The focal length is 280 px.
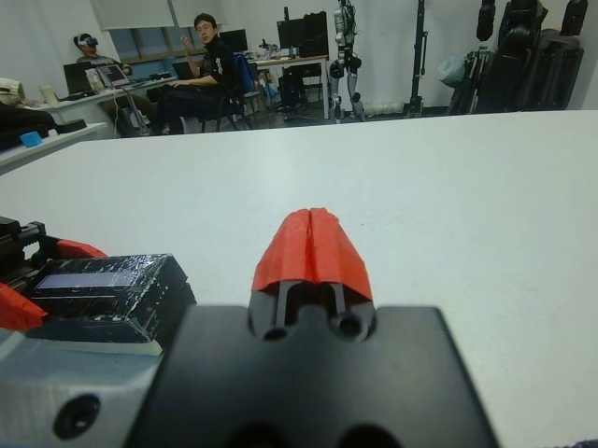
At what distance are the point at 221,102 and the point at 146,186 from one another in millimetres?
2374

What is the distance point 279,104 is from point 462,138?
137.77 inches

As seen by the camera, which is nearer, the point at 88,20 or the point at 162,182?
the point at 162,182

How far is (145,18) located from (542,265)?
445.4 cm

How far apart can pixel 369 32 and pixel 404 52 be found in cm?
38.0

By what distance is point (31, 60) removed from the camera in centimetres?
231.8

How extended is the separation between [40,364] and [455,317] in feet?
0.924

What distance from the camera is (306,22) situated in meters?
2.908

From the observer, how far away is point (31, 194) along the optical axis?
502 mm

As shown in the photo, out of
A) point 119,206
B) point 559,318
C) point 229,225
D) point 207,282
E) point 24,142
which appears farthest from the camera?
point 24,142

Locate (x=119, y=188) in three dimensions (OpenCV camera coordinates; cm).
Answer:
(-32.4, -9.2, 47.7)

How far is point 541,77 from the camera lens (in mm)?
1574

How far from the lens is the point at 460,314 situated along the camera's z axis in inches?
7.07

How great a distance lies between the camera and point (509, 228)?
0.252 metres

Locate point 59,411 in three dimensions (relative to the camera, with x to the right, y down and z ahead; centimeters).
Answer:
(-14.7, 10.0, 16.0)

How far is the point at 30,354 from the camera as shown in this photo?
19.6cm

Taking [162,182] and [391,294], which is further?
[162,182]

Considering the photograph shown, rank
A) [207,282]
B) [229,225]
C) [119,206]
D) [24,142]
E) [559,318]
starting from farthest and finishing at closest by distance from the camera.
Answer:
1. [24,142]
2. [119,206]
3. [229,225]
4. [207,282]
5. [559,318]

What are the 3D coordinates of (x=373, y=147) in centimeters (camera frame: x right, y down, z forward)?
(11.8, -16.9, 50.2)

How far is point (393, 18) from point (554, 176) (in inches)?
117.22

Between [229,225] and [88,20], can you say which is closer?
[229,225]

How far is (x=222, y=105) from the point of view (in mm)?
2510

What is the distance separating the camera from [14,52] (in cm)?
218.4
